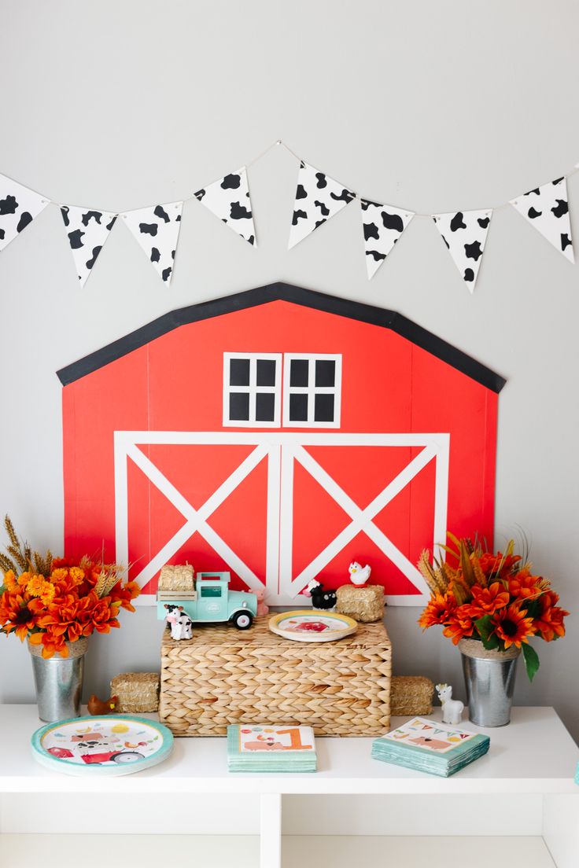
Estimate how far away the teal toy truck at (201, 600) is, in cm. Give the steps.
Edge pixels: (157, 593), (257, 603)
Actual size ≈ 22.3 cm
Apparent size = √((257 − 157)² + (603 − 593)²) = 100 px
Focal length ≈ 850 px
Distance from the camera = focal length × actual size / apparent size = 850 × 22.3 / 100 = 189.6 cm
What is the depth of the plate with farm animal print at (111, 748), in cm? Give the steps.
Edge pixels: (31, 745), (173, 745)
Actual size ≈ 28.9 cm
Apparent size = 173 − 31 = 142 px
Distance from the camera = focal length × actual size / apparent size = 850 × 28.9 / 142 = 173.0 cm
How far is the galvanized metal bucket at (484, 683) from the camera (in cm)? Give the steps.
Edge pixels: (481, 642), (481, 727)
Actual size ≈ 18.5 cm
Apparent size = 727 − 642 = 85 px
Distance from the camera = focal length × actual size / apparent size = 850 × 18.5 / 85 = 185.0 cm
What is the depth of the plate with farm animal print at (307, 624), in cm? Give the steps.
Edge pixels: (268, 628), (357, 625)
Actual size ≈ 19.6 cm
Apparent size = √((357 − 268)² + (628 − 625)²) = 89 px
Distance from the camera = focal length × actual size / apparent size = 850 × 19.6 / 89 = 187.2 cm
